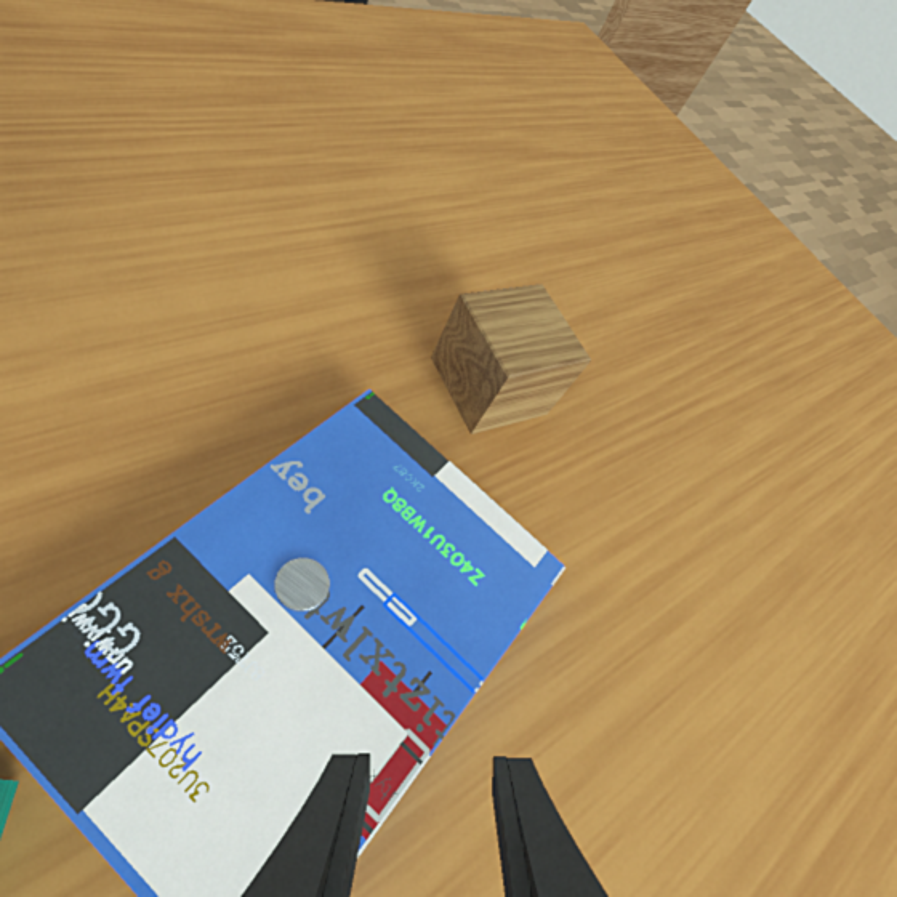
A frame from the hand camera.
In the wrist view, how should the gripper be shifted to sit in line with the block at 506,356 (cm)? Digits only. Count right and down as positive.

(+3.2, -8.3)

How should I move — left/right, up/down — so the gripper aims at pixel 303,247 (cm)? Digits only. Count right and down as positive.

(-8.1, -15.3)

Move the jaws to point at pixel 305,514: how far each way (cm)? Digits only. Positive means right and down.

(-5.4, -1.5)

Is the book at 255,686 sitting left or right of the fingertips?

left

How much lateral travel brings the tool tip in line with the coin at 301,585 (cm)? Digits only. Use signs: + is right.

-5.2

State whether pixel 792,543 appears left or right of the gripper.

right

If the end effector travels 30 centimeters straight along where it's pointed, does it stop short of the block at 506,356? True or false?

False

